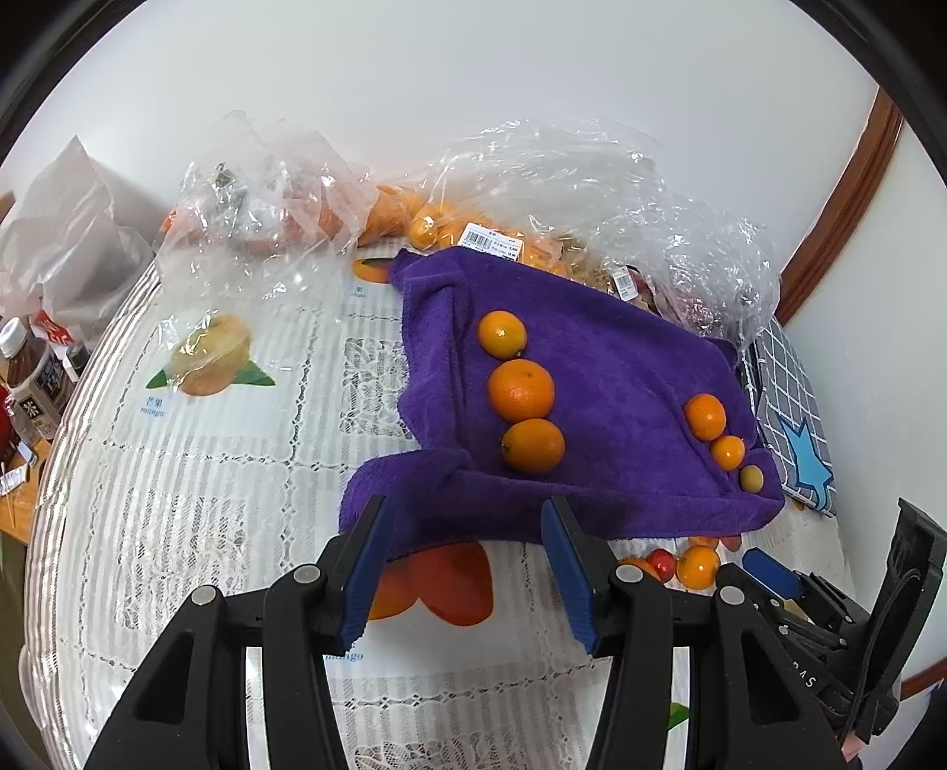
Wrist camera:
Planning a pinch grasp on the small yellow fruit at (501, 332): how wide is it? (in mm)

35 mm

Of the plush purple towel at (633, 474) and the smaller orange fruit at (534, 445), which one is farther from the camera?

the plush purple towel

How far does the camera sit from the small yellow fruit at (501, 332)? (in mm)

243 mm

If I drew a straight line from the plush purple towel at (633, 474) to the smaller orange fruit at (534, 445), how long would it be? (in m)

0.097 m

